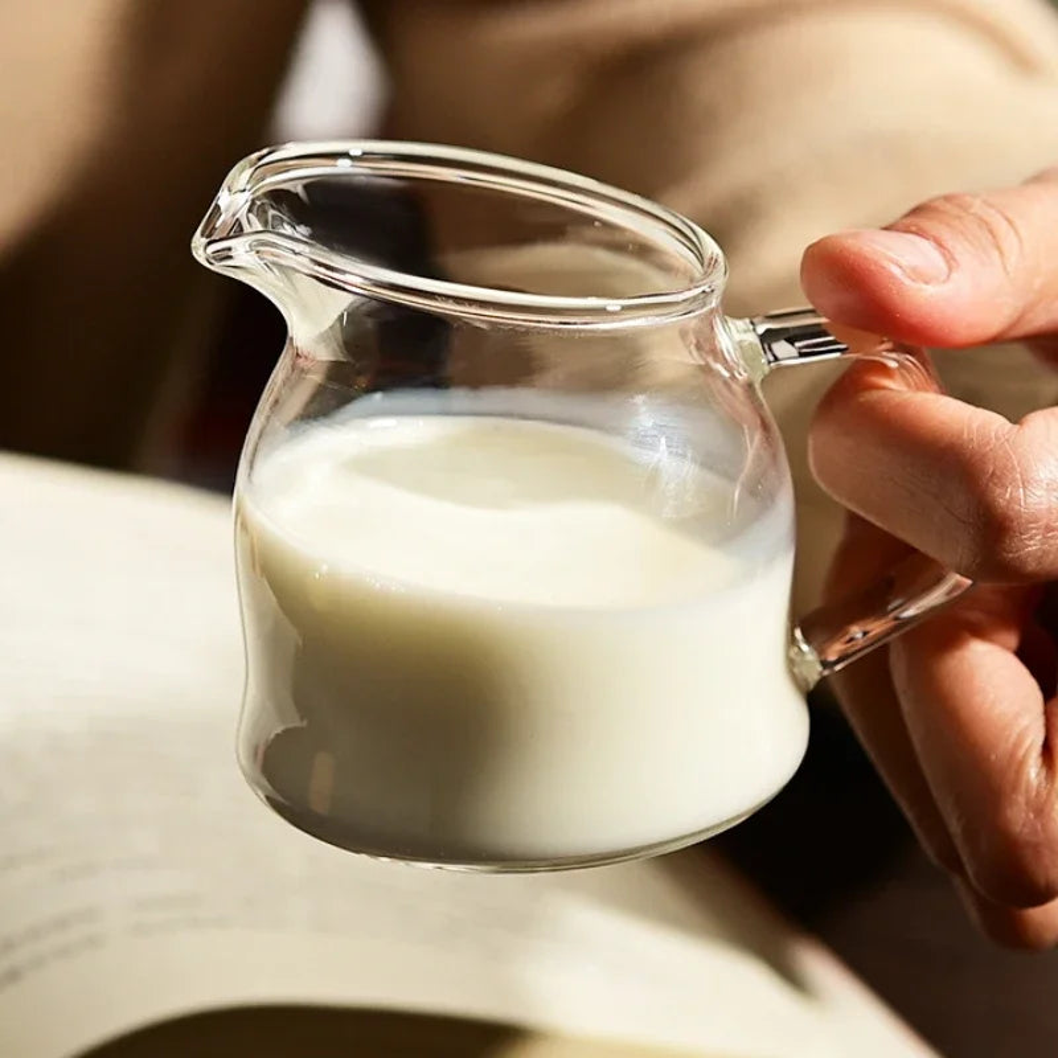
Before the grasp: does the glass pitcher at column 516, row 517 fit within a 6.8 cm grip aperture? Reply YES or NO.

NO

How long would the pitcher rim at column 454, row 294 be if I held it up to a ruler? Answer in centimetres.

6.3 cm

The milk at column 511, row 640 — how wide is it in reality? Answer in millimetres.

68 mm

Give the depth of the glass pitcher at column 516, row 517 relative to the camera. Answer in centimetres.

25.9 cm

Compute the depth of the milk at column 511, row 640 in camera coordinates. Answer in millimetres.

244 mm

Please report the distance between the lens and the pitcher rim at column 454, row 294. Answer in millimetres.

242 mm

